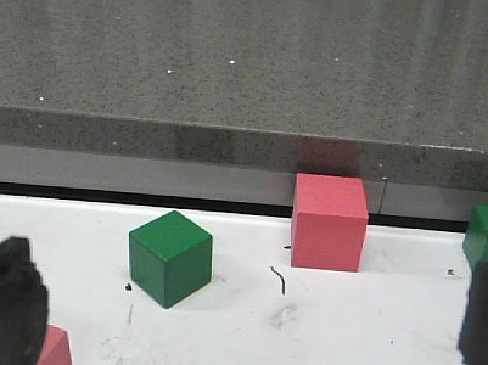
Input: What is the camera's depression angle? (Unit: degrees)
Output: About 34°
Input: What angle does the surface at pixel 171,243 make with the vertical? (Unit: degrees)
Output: About 89°
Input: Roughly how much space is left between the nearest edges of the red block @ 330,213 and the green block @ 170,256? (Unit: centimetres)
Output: About 7.0 cm
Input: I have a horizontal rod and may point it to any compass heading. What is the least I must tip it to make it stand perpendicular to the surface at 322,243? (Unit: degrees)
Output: About 0°
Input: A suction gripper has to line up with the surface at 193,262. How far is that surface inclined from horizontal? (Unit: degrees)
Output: About 87°
